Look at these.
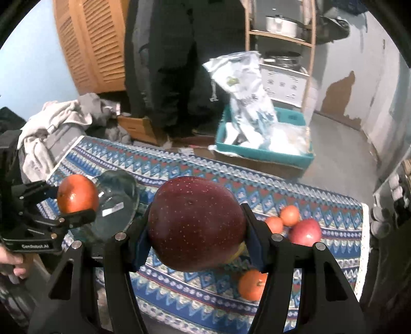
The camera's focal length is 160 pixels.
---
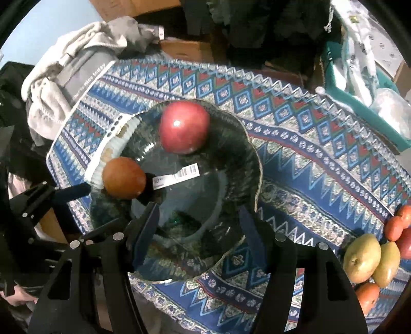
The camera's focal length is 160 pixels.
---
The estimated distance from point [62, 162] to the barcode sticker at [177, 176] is 34.7 cm.
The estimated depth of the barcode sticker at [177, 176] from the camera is 22.8 cm.
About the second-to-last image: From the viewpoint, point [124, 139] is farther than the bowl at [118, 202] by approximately 62.8 cm.
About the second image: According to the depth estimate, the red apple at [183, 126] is 17.4 cm from the camera.
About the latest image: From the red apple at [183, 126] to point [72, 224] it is 29.7 cm.
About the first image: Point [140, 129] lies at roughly 96.8 cm from the camera.
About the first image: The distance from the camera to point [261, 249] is 6.7 cm.
